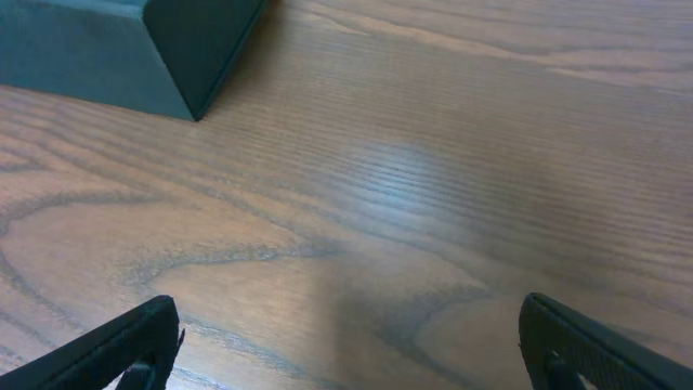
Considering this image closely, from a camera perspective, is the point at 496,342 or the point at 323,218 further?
the point at 323,218

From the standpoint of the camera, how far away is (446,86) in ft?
0.834

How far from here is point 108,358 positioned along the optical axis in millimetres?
70

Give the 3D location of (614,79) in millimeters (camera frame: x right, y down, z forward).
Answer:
(201, -84, 258)

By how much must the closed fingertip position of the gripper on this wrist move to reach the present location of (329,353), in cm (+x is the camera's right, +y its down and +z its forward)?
(-0.6, 4.2, 7.4)

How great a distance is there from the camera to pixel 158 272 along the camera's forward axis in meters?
0.187

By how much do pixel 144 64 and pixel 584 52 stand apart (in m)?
0.313

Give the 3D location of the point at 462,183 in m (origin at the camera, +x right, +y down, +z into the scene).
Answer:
(0.073, -0.006, 0.214)

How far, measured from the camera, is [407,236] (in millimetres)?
197

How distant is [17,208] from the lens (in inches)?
8.10

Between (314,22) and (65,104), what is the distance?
0.194 metres

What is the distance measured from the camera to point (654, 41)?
0.914 feet

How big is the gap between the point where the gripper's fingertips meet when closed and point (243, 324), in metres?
0.099

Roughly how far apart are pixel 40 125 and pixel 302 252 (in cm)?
20.4

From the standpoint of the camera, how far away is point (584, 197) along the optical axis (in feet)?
0.689

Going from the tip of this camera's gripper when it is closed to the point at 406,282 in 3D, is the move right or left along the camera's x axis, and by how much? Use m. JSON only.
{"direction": "right", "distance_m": 0.033}

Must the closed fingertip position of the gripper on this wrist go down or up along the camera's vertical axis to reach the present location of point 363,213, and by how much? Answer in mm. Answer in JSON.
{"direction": "up", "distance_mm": 23}

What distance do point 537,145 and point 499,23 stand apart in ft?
0.412

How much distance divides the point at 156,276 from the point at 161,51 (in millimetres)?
122

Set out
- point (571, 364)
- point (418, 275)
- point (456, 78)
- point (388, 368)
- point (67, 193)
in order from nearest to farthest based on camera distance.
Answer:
point (571, 364) → point (388, 368) → point (418, 275) → point (67, 193) → point (456, 78)

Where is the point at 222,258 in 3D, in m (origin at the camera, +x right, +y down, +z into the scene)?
(-0.066, 0.035, 0.191)

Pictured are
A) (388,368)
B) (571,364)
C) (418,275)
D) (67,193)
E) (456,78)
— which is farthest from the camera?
(456,78)

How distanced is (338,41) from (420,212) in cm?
15.8

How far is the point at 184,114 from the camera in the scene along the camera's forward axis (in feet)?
0.753

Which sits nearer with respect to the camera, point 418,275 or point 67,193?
point 418,275

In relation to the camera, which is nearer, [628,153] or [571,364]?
[571,364]

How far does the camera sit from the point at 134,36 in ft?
0.595
